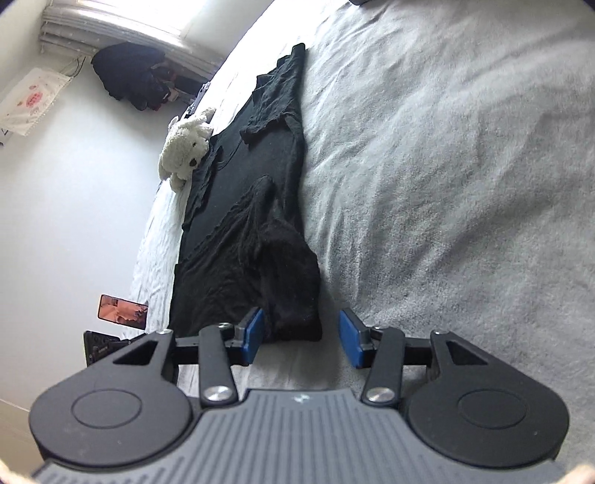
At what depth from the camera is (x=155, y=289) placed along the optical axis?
0.648 m

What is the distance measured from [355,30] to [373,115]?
0.163 metres

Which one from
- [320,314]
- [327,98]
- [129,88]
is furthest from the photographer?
[129,88]

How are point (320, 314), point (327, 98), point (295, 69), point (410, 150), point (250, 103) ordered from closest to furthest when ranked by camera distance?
point (410, 150) → point (320, 314) → point (327, 98) → point (295, 69) → point (250, 103)

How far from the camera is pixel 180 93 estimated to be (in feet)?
7.463

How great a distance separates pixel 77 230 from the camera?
60.38 inches

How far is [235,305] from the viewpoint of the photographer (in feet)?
0.833

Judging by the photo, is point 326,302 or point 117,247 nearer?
point 326,302

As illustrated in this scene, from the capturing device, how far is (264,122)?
339mm

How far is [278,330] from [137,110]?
282.6 centimetres

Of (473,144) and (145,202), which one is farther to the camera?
(145,202)

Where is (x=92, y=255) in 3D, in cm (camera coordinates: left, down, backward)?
(147.6, 6.1, -157.1)

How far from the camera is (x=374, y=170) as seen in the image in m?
0.161

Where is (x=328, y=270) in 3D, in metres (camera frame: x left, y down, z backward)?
(-0.018, 0.015, -0.169)

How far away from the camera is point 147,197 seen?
2.000m

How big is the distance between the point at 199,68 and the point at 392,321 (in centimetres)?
281.1

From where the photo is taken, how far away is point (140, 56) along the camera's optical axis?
68.80 inches

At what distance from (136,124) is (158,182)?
67.4cm

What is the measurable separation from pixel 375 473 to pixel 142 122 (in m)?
2.834

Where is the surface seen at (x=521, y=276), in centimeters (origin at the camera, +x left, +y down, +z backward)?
(-8.7, 1.2, -8.2)

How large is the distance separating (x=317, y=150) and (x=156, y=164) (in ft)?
7.807

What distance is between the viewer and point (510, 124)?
0.095 meters
